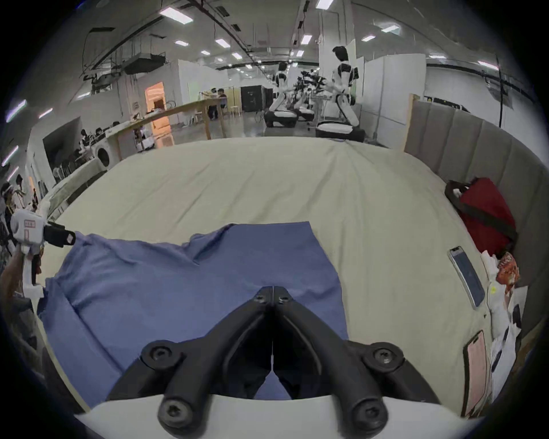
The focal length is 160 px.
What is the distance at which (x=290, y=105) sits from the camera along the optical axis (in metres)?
3.871

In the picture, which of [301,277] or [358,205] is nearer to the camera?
[301,277]

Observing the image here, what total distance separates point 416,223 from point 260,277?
34.2cm

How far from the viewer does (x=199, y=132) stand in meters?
3.930

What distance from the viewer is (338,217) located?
0.937ft

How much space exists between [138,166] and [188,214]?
69.0 cm

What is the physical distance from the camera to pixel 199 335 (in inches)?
5.39

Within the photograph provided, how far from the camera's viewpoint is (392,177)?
42.4 centimetres

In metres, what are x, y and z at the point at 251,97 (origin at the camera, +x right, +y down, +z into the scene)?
(-1.009, -5.398, 5.788)

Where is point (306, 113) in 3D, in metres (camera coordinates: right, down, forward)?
(0.858, -2.873, 3.747)

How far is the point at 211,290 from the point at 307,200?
244 mm

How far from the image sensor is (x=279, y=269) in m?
0.204

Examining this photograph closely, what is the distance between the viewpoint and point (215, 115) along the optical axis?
5.138m

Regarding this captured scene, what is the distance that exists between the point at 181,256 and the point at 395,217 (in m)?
0.406

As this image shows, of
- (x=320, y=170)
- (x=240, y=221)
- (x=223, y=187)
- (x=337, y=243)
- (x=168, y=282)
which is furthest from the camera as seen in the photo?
(x=320, y=170)

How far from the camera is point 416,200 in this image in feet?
1.087

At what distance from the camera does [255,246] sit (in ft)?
0.758

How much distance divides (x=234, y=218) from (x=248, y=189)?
10.2 cm

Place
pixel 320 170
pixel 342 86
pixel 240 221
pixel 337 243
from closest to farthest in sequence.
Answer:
pixel 337 243, pixel 240 221, pixel 320 170, pixel 342 86

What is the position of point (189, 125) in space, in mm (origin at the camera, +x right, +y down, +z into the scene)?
(-3324, -3668, 5108)

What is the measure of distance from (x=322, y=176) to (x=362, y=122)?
3.543m

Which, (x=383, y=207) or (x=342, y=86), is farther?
(x=342, y=86)
